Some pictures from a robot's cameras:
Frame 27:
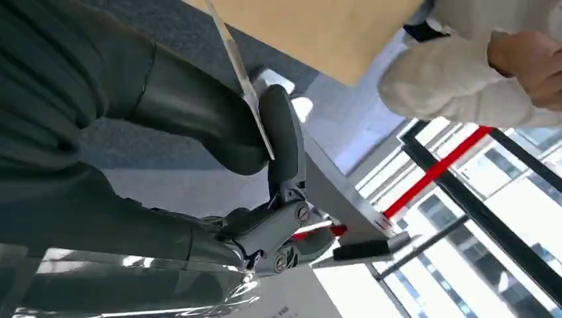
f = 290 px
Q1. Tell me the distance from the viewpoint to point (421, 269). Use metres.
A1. 3.33 m

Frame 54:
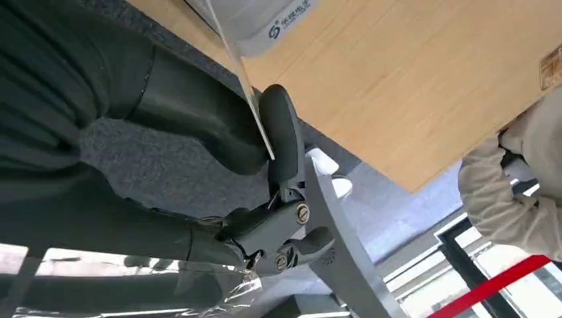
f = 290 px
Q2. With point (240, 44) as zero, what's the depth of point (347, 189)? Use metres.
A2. 1.74 m

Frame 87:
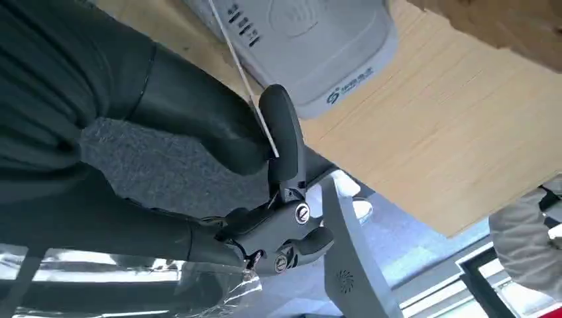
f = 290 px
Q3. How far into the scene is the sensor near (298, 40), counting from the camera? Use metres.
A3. 0.16 m

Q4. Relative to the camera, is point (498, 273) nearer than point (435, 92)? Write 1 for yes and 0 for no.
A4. 0

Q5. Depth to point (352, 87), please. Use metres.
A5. 0.20 m

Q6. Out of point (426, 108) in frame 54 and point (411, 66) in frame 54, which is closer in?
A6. point (411, 66) in frame 54

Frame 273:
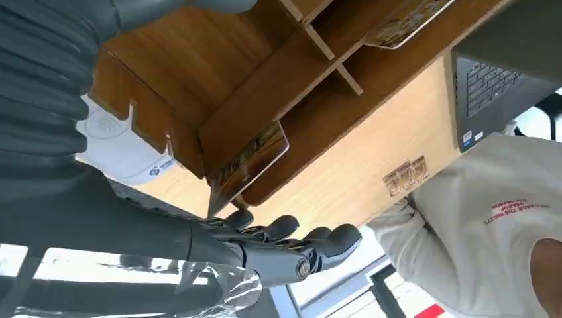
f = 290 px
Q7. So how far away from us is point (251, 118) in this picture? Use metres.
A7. 0.18 m

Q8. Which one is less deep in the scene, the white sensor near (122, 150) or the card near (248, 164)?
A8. the card

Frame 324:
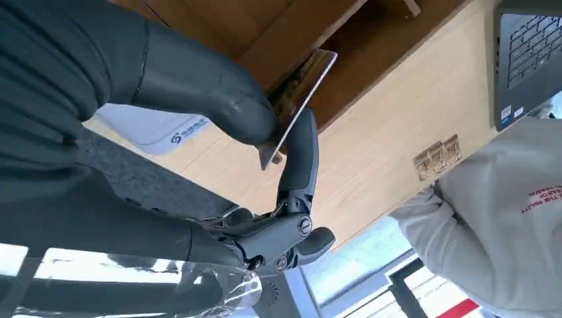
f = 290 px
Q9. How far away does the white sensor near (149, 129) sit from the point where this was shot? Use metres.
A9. 0.24 m

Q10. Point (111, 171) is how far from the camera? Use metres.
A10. 1.15 m

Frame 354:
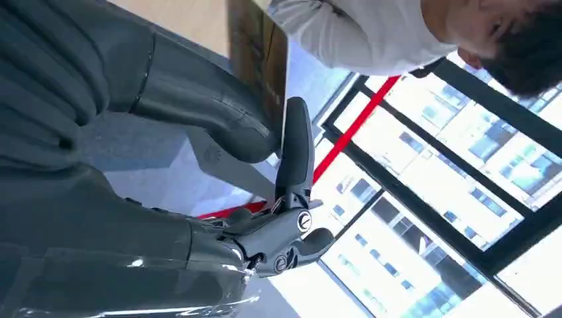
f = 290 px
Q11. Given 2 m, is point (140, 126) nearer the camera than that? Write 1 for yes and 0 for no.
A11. 1

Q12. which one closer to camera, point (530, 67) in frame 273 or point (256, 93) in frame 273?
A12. point (256, 93) in frame 273

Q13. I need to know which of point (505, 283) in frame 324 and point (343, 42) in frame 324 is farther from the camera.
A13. point (505, 283) in frame 324

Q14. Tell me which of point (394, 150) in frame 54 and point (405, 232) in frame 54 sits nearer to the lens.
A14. point (394, 150) in frame 54

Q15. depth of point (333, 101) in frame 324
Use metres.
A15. 0.16 m

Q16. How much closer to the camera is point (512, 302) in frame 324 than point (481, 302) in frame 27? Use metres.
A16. 2.31 m

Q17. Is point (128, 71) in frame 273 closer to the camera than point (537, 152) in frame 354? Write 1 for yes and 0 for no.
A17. 1

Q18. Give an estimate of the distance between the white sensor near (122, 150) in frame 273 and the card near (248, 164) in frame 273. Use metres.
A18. 0.15 m

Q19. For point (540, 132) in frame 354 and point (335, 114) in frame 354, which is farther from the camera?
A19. point (335, 114) in frame 354

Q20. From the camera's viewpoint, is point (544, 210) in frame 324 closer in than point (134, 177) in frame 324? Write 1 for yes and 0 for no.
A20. 1

